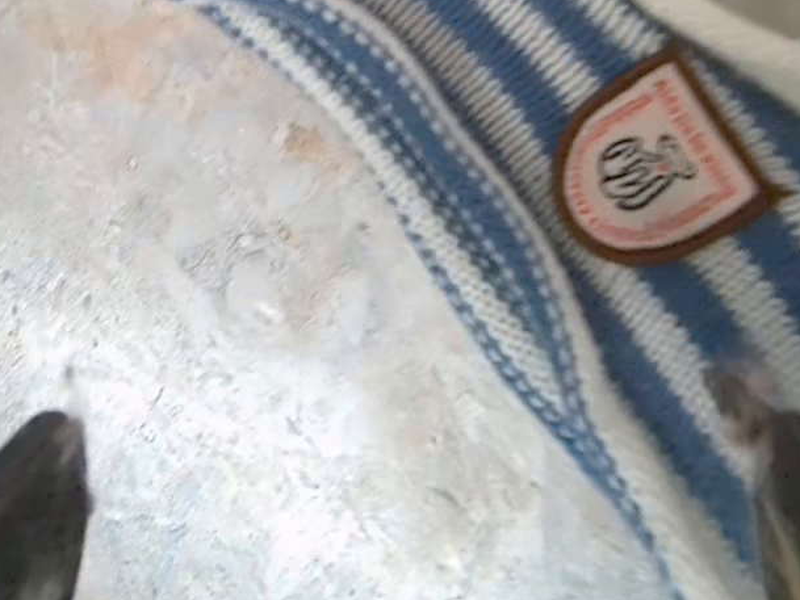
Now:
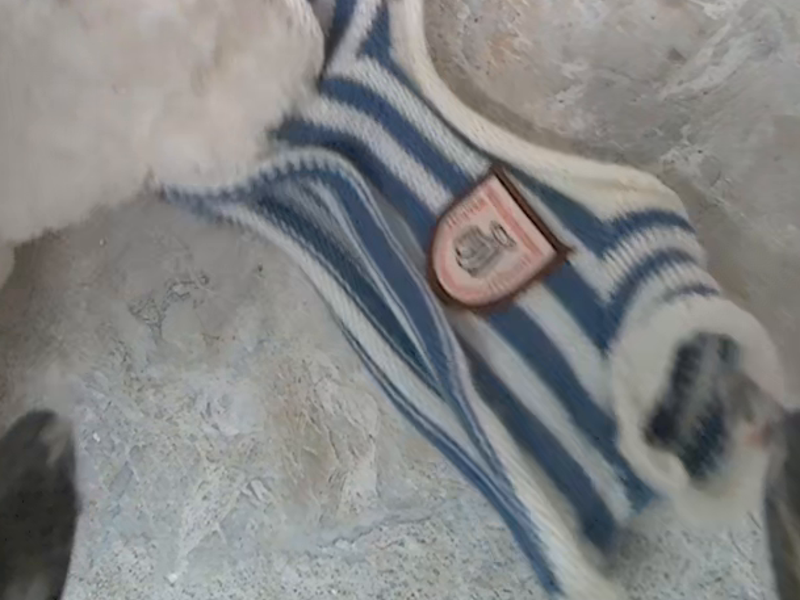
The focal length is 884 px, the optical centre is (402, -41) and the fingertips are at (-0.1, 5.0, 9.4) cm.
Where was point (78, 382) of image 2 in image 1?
[105, 358]
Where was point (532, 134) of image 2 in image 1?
[760, 15]
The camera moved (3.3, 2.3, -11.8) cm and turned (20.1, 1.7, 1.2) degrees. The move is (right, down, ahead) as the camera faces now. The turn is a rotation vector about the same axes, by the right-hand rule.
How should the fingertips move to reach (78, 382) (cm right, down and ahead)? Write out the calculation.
Same point in image 1: (105, 358)
Lens distortion: small
Corrected for the turn = (105, 358) rotated by (-20.1, -1.7, -1.2) degrees = (2, 843)
Disparity in y = 843 − 382 = 461 px
Pixels from centre = 843 − (-41) = 884 px
Depth = (focal length × move down − pixels from centre × move ahead) / disparity = (884 × 2.3 − 884 × (-11.8)) / 461 = (2033.2 − (-10431.2)) / 461 = 12464.4 / 461 = 27.0 cm
Right of the camera ≈ -9.8 cm
Down from the camera ≈ 12.0 cm
Offset = (right, down, depth) − fingertips = (-9.8, 12.0, 27.0) − (-0.1, 5.0, 9.4) = (-9.7, 7.0, 17.6) cm
Is that point where the fingertips would close? no
